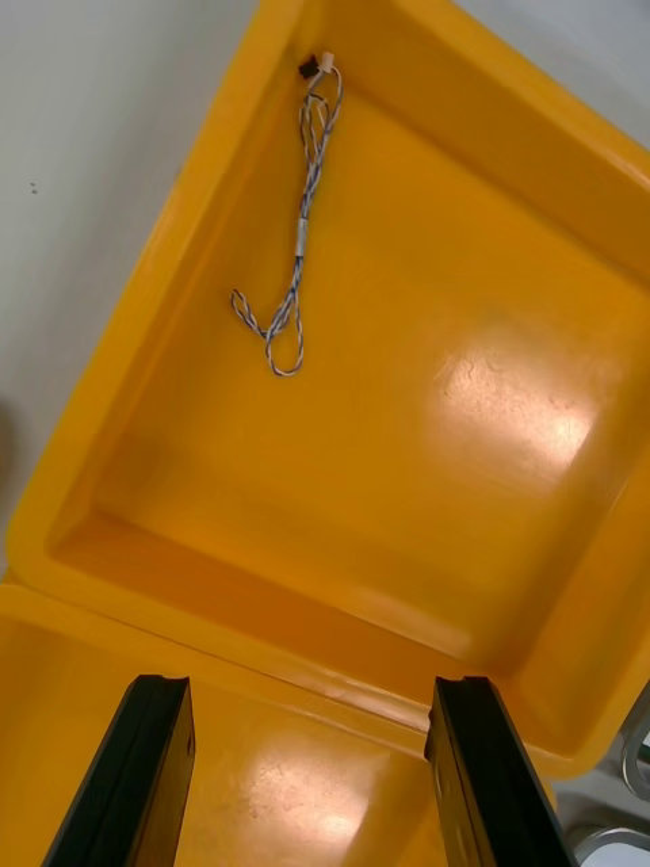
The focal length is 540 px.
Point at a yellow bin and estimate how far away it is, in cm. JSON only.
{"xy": [466, 428], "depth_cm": 32.6}
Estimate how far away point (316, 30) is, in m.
0.25
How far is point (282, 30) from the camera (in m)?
0.22
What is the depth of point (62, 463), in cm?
22.8
